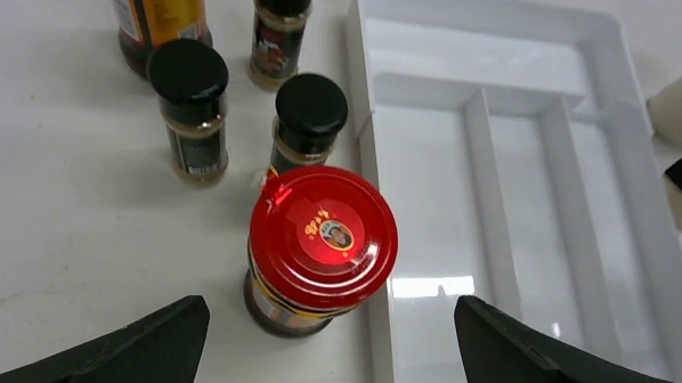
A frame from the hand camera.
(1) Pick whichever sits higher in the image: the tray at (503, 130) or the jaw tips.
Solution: The tray at (503, 130)
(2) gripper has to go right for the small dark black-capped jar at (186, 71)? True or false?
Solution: False
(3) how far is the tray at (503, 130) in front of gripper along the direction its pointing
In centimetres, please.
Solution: 26.1 centimetres
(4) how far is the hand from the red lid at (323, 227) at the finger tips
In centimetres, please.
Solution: 5.1 centimetres
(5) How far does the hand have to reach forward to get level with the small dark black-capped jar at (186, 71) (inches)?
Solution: 5.5 inches
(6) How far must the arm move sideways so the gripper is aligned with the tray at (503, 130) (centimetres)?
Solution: Right 14.9 centimetres
